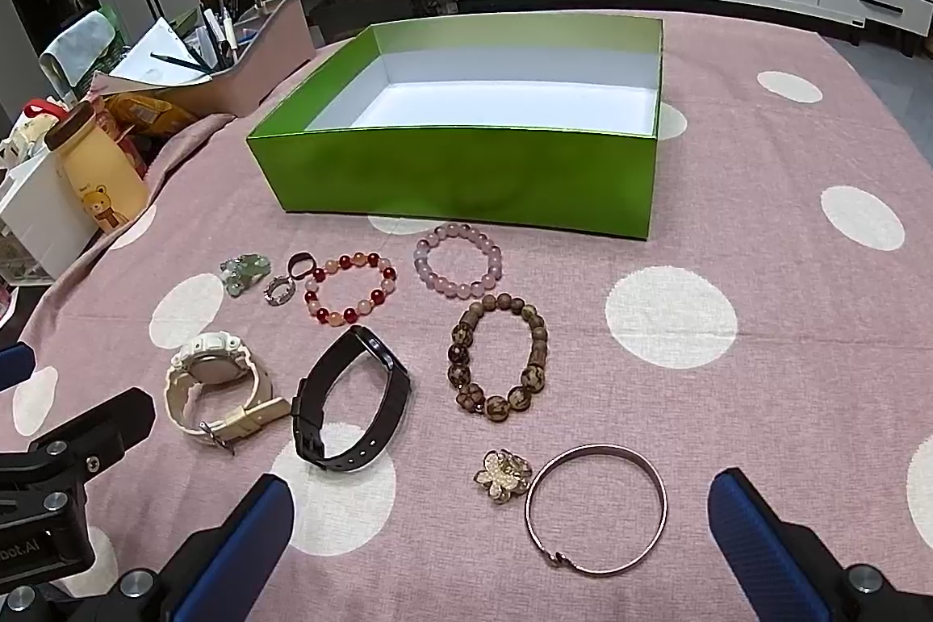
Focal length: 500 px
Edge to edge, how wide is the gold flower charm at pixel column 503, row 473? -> 2.1 centimeters
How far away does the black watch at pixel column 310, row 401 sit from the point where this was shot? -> 24.0 centimeters
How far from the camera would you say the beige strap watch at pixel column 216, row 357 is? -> 24.3 centimeters
